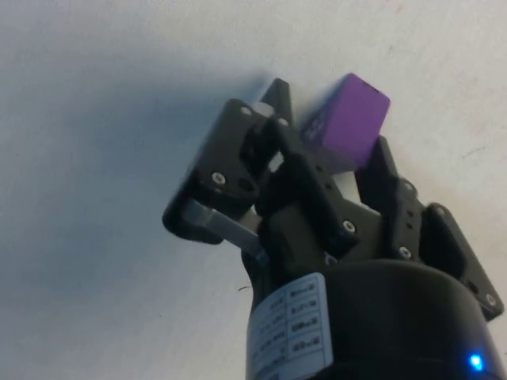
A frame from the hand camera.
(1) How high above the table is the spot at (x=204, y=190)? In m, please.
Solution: 0.114 m
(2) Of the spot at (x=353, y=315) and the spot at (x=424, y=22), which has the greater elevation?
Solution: The spot at (x=353, y=315)
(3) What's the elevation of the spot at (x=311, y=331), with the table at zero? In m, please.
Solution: 0.162 m
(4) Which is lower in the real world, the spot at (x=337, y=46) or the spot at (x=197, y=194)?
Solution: The spot at (x=337, y=46)
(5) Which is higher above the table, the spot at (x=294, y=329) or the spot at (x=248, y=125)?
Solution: The spot at (x=294, y=329)
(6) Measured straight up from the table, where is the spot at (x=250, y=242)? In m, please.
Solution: 0.120 m
